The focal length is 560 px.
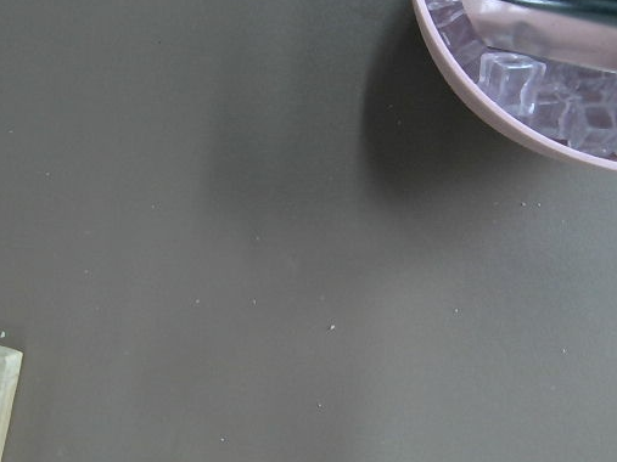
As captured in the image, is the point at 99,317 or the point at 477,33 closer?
the point at 477,33

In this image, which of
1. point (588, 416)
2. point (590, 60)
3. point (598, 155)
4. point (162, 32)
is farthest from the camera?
point (162, 32)

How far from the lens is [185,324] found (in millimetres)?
325

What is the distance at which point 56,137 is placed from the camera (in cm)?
33.2

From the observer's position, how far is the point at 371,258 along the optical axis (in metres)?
0.319

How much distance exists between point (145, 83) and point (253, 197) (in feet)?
0.313

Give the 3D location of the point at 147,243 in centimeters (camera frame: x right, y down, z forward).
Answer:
(-9.4, 0.7, 32.7)

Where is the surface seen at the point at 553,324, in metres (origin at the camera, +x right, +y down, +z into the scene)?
(0.132, 0.050, 0.312)

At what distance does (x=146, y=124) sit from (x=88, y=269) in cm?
9.2

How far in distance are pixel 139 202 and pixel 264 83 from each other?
0.102 meters

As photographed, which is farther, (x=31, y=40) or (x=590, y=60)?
(x=31, y=40)

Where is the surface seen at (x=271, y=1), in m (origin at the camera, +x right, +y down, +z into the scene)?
(-0.022, -0.135, 0.326)

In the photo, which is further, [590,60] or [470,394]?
[470,394]

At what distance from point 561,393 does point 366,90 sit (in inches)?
7.76

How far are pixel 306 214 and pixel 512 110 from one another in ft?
0.405

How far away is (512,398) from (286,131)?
0.193m

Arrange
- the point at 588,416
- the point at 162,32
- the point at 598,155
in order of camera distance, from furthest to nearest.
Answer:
the point at 162,32 > the point at 588,416 > the point at 598,155

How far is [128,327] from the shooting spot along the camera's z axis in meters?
0.327

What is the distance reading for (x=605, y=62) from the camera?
237 mm

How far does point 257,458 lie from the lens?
32.0 cm

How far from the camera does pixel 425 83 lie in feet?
1.050

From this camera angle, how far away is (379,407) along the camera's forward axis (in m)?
0.317

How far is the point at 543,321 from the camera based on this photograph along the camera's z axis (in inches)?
12.31
